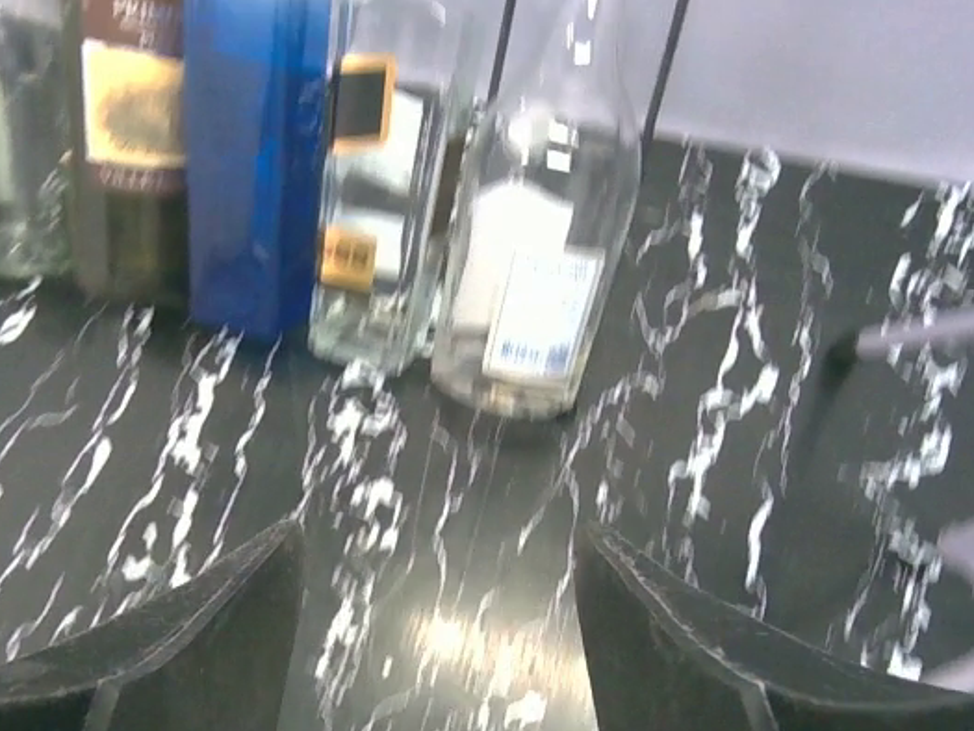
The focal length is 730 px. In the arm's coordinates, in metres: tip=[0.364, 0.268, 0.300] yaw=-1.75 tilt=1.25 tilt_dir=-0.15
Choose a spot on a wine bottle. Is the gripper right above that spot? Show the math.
Wine bottle: pixel (123, 39)
Where the gripper would land: (473, 669)
Offset right in the picture ≈ -0.178 m
Offset up in the picture ≈ 0.302 m
Picture right, in the arm's axes = (cos(yaw), sin(yaw)) = (cos(-1.75), sin(-1.75)) = (-0.178, -0.984)
Picture up, in the arm's axes = (-sin(yaw), cos(yaw)) = (0.984, -0.178)
Move = offset right * picture right + offset up * picture up = -0.178 * (-0.178, -0.984) + 0.302 * (0.984, -0.178) = (0.329, 0.121) m
Goal = tip + move = (0.364, 0.268) + (0.329, 0.121) = (0.693, 0.389) m
Length of the move = sqrt(0.329^2 + 0.121^2) = 0.351 m
Lined up (within 0.02 m)? 0.351 >= 0.02, so no
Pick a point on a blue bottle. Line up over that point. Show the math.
Blue bottle: pixel (255, 67)
Where the gripper would land: (473, 669)
Offset right in the picture ≈ -0.106 m
Offset up in the picture ≈ 0.282 m
Picture right, in the arm's axes = (cos(yaw), sin(yaw)) = (cos(-1.75), sin(-1.75)) = (-0.178, -0.984)
Picture up, in the arm's axes = (-sin(yaw), cos(yaw)) = (0.984, -0.178)
Move = offset right * picture right + offset up * picture up = -0.106 * (-0.178, -0.984) + 0.282 * (0.984, -0.178) = (0.296, 0.054) m
Goal = tip + move = (0.364, 0.268) + (0.296, 0.054) = (0.660, 0.322) m
Length of the move = sqrt(0.296^2 + 0.054^2) = 0.301 m
Lined up before moving (within 0.02 m)? 0.301 >= 0.02, so no
